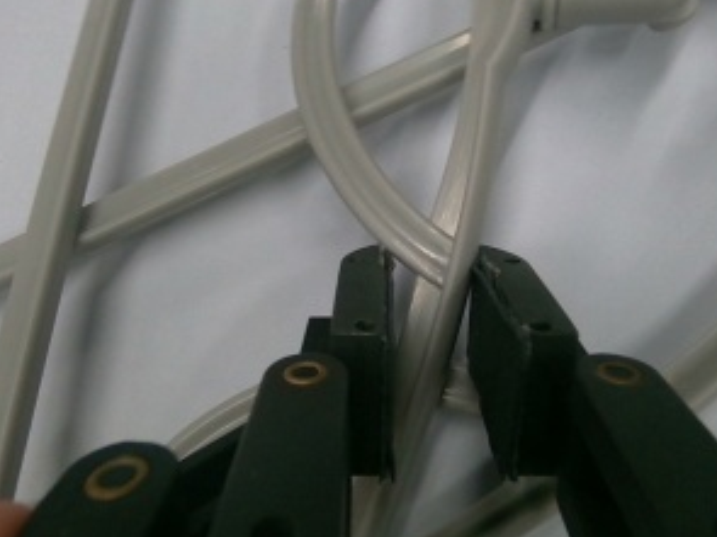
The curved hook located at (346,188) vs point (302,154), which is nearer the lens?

The curved hook located at (346,188).

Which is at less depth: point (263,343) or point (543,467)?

Point (543,467).

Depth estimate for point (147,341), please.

125 millimetres.

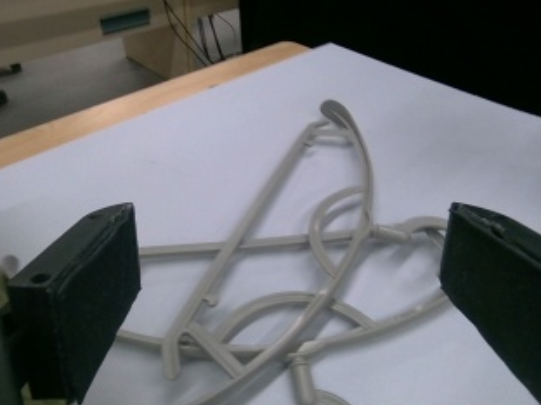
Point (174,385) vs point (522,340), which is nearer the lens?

Point (522,340).

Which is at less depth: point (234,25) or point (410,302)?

Point (410,302).

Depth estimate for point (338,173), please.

408 millimetres.

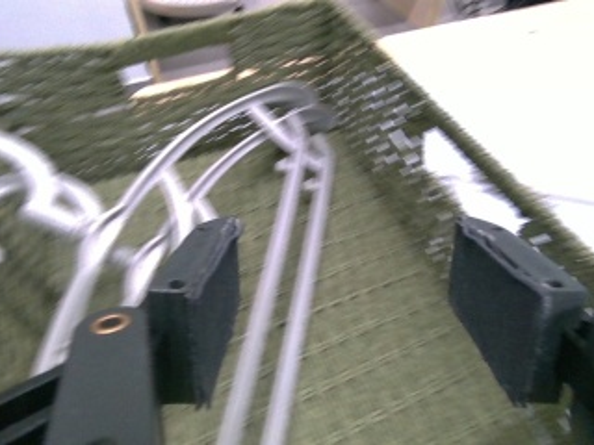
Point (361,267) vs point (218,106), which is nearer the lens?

Point (361,267).

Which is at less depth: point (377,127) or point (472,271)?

Point (472,271).

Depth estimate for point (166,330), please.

71 millimetres.

